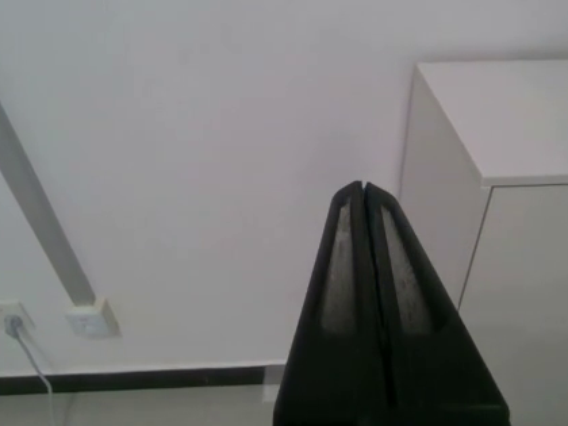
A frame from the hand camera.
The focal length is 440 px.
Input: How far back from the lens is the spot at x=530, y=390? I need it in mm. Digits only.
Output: 520
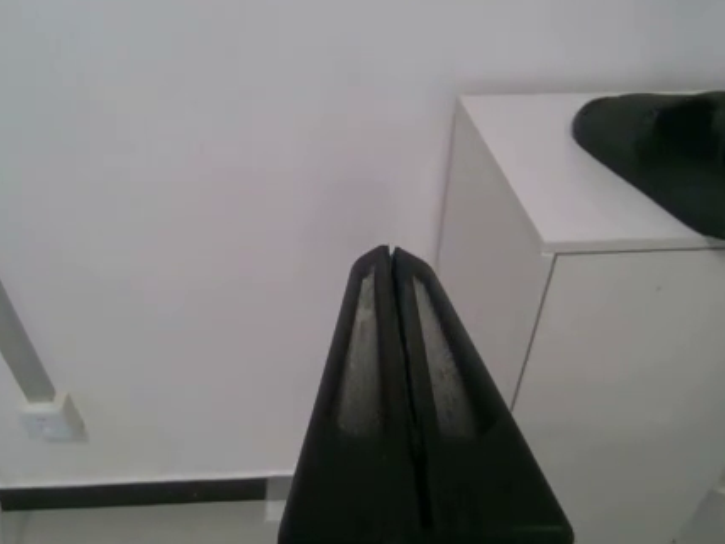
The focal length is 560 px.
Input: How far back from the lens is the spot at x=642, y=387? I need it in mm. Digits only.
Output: 426
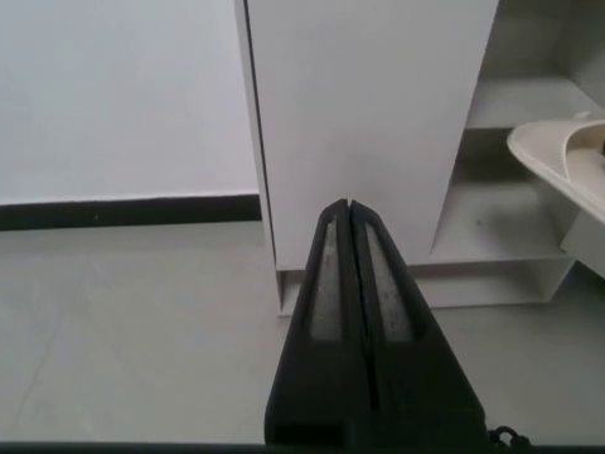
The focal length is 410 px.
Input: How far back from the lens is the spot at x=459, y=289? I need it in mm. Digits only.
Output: 698
